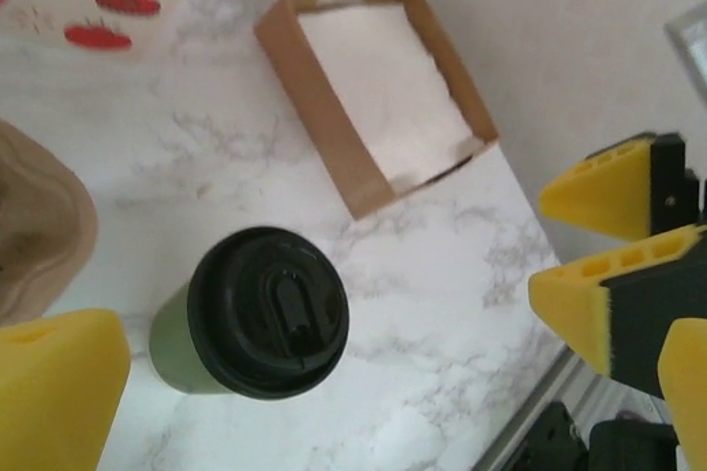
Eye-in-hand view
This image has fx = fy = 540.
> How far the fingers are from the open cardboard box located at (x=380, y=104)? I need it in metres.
0.446
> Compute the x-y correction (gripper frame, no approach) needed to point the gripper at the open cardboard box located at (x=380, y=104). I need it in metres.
left: 0.018 / down: 0.128
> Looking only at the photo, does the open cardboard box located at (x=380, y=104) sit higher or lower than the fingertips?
higher
